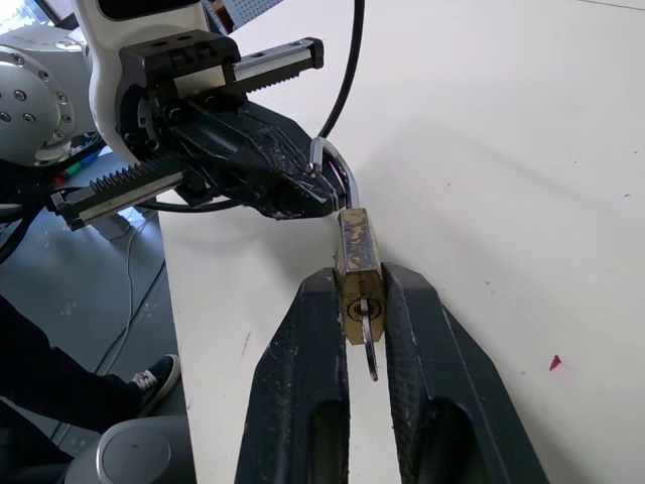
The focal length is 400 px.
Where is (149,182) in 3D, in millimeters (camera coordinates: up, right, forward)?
(21, -60, 141)

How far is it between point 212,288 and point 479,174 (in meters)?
0.173

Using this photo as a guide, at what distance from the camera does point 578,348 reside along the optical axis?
150 mm

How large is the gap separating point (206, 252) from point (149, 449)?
192 mm

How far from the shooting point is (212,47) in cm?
14.2

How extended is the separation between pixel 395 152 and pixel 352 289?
189 mm

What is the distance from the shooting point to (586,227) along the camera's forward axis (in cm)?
17.8

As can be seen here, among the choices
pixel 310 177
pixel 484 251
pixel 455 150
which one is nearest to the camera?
pixel 310 177

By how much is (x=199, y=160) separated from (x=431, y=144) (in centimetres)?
16.6

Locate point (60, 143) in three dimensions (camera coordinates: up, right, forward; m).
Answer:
(0.054, -0.142, 0.218)

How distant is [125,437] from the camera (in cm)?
33.7

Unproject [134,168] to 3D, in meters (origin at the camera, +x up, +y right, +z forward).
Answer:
(0.026, -0.065, 0.140)

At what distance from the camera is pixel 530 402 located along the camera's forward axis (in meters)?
0.145

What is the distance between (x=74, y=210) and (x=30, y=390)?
98.8 cm

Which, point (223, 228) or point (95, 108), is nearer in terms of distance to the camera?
point (95, 108)

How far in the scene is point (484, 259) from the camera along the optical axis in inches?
7.42

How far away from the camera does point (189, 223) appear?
303mm

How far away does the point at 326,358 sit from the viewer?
6.5 cm

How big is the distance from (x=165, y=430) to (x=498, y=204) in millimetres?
332

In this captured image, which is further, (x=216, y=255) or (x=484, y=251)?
(x=216, y=255)

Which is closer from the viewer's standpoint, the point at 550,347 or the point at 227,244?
the point at 550,347

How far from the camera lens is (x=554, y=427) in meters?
0.138

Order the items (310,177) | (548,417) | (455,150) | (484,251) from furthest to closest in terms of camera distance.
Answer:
(455,150)
(484,251)
(548,417)
(310,177)
